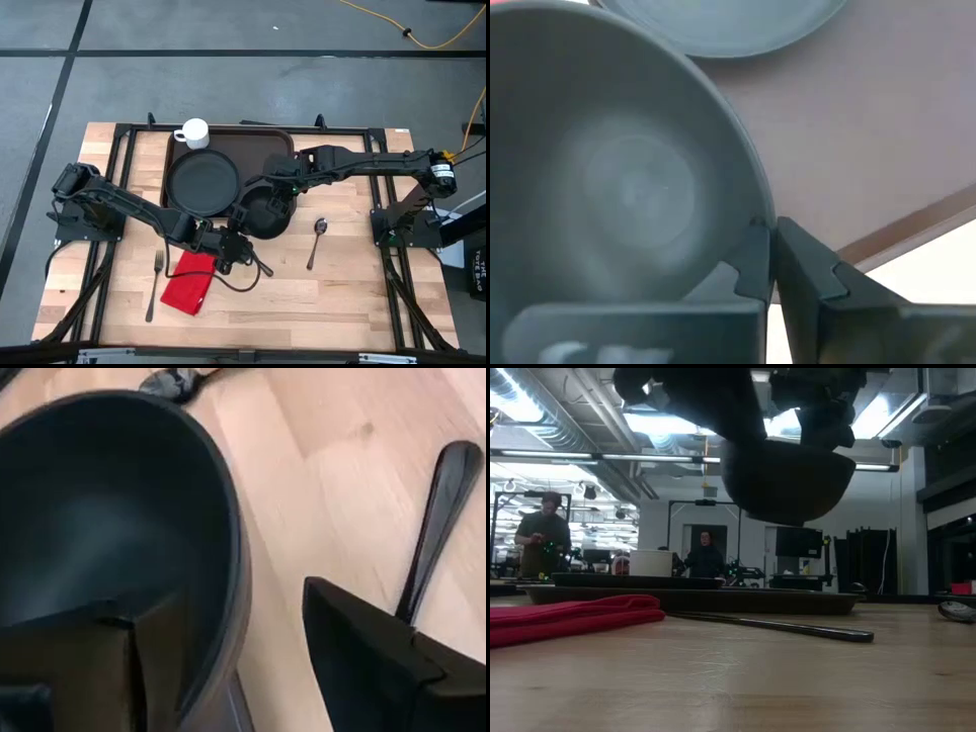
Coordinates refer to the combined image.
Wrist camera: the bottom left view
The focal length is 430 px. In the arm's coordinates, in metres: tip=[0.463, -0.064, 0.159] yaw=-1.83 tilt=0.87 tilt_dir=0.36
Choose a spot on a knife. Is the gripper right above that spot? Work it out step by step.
Knife: pixel (436, 527)
Spot straight below the gripper: (391, 641)
Gap right in the image ≈ 0.033 m
Gap up in the image ≈ 0.059 m
Image right, in the arm's axes = (cos(yaw), sin(yaw)) = (cos(-1.83), sin(-1.83)) = (-0.256, -0.967)
Image up, in the arm's axes = (-sin(yaw), cos(yaw)) = (0.967, -0.256)
Move = gap right · image right + gap up · image up = 0.033 · (-0.256, -0.967) + 0.059 · (0.967, -0.256) = (0.049, -0.047) m
Goal = tip + move = (0.463, -0.064) + (0.049, -0.047) = (0.512, -0.111) m
Distance to move = √(0.049² + (-0.047)²) = 0.068 m
Lined up (within 0.02 m)? 0.068 ≥ 0.02, so no
